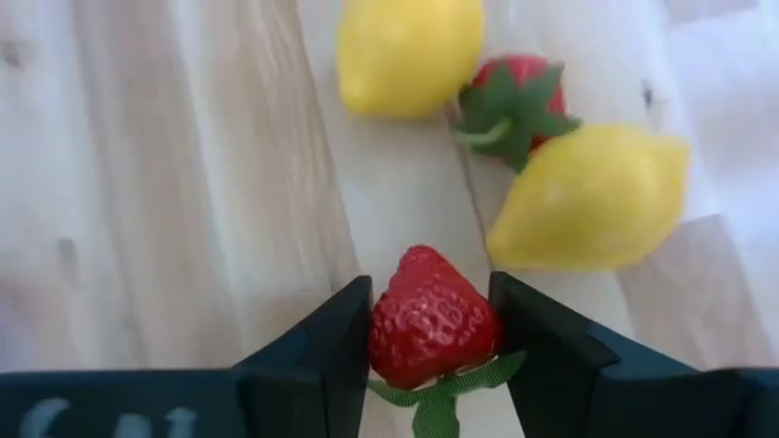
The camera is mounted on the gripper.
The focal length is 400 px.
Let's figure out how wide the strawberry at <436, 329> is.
Approx. 2.9 centimetres.
